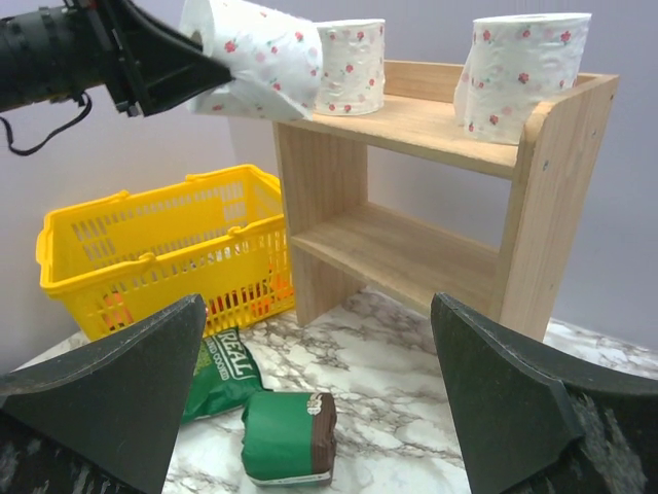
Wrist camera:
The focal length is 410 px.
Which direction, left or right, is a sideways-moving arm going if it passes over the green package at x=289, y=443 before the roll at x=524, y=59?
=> Right.
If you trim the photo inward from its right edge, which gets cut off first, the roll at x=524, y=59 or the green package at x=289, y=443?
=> The roll.
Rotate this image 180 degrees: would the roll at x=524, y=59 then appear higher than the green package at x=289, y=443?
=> No.
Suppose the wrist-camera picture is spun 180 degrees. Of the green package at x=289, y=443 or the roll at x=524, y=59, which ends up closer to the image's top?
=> The green package.
